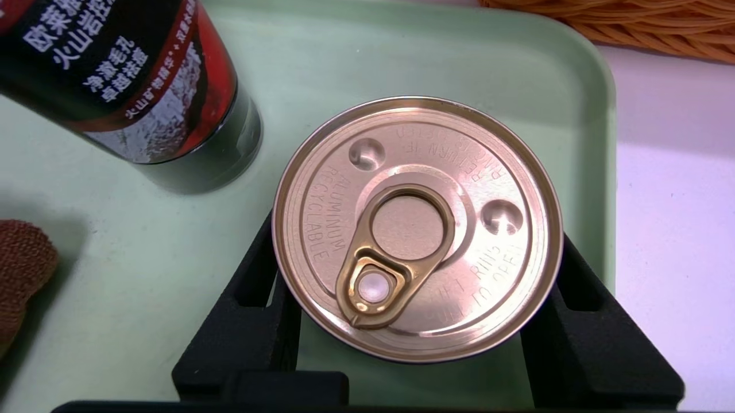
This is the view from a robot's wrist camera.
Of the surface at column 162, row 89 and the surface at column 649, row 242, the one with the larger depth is the surface at column 649, row 242.
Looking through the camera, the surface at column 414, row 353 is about 7.6 cm away.
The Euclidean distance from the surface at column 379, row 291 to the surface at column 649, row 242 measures 10.0 cm.
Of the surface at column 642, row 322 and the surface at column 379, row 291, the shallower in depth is the surface at column 379, row 291.
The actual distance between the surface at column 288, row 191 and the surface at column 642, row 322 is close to 11.2 cm.
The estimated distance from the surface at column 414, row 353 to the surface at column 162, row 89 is 8.7 cm.
